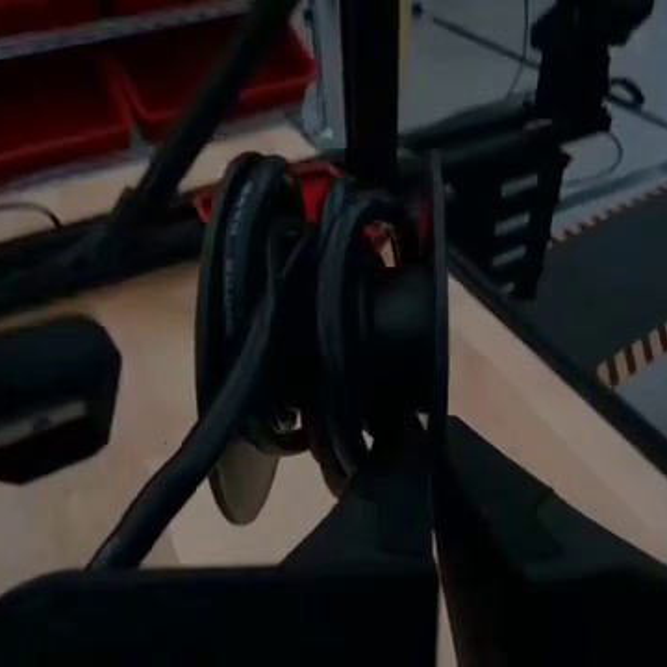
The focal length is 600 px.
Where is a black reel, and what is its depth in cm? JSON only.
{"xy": [356, 369], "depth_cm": 10.6}
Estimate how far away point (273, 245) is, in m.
0.107
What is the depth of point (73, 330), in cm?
18.0
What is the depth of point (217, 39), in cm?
170.7
